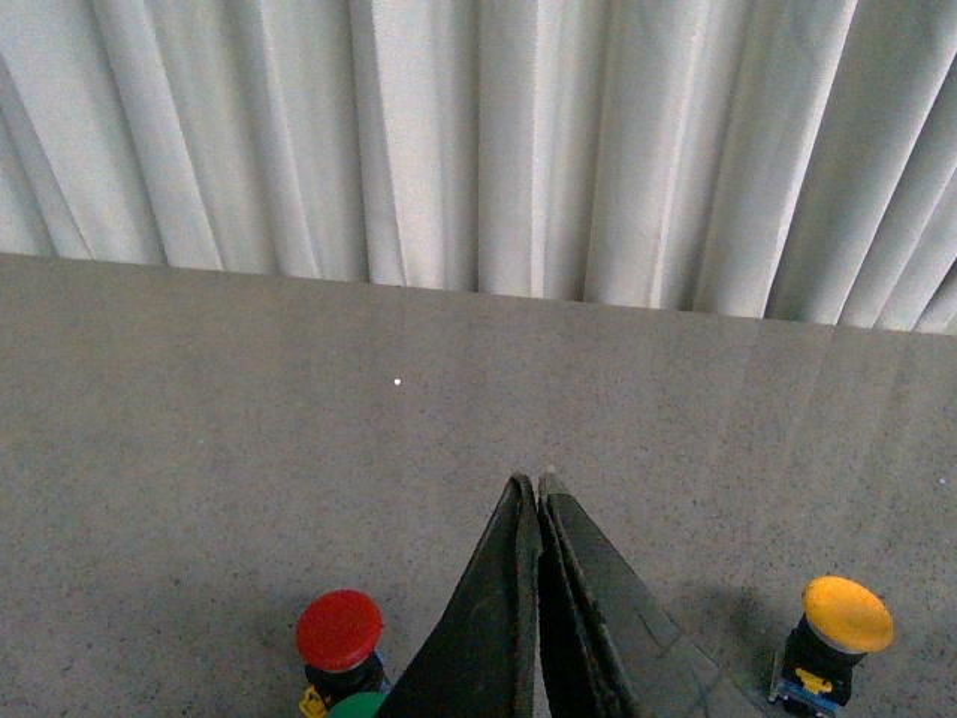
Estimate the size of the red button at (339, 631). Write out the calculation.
True size: about 3.4 cm
Opposite edges: (312, 604), (365, 657)
Size in pixels = sqrt((365 - 312)^2 + (657 - 604)^2) = 75 px
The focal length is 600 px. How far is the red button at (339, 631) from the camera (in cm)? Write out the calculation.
Depth = focal length * true size / size in pixels = 600 * 3.4 / 75 = 27.2 cm
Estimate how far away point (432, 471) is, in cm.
45.7
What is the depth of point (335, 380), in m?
0.569
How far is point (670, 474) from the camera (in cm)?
45.7
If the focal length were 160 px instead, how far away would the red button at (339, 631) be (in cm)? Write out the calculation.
Depth = focal length * true size / size in pixels = 160 * 3.4 / 75 = 7.3 cm
